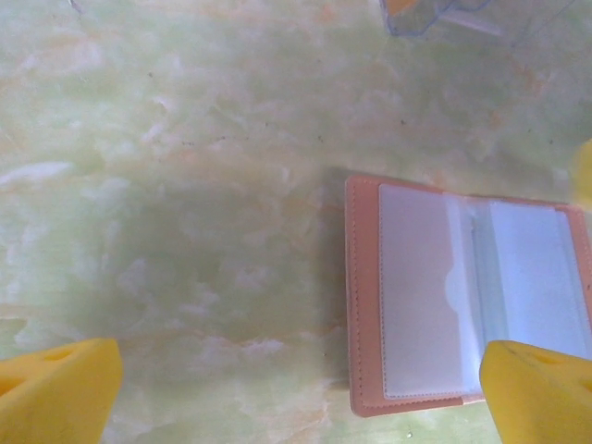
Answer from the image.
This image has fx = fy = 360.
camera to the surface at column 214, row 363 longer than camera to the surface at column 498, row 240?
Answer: No.
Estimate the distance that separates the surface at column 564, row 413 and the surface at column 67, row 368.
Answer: 9.6 centimetres.
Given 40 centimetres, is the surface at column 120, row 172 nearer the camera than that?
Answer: Yes.
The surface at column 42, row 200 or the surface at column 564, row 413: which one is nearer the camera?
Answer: The surface at column 564, row 413.
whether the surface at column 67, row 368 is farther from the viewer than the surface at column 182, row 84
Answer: No.
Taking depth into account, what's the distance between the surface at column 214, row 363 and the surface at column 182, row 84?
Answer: 13.4 centimetres.
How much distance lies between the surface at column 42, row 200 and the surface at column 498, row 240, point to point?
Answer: 22.3 centimetres.
